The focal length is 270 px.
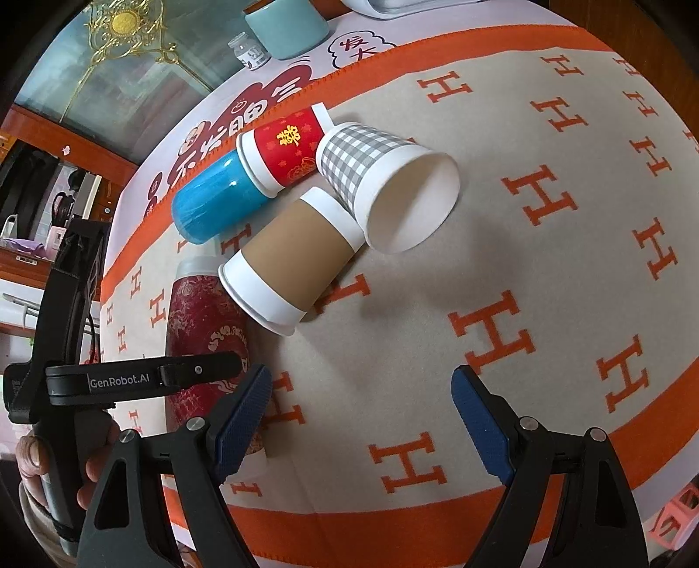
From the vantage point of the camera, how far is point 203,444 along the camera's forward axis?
66mm

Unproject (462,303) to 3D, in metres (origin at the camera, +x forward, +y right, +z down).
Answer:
(0.169, 0.067, 0.002)

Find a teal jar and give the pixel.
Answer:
[284,26]

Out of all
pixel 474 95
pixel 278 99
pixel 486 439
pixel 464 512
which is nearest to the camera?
pixel 486 439

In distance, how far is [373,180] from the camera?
0.420ft

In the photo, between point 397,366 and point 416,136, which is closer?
point 397,366

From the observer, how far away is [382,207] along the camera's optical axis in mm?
143

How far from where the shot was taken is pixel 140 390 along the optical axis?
0.093 metres

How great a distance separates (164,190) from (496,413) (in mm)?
544

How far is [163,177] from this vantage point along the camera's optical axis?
1.231 ft

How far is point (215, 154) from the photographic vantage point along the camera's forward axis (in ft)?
0.992

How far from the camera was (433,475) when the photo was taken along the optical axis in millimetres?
155

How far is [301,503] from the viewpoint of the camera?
0.601ft

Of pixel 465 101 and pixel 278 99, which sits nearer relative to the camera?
pixel 465 101

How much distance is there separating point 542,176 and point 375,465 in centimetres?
25.4

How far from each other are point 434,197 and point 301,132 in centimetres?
11.4

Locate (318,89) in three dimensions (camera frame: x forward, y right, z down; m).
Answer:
(0.255, -0.053, -0.262)

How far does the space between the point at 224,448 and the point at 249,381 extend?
3.4 cm
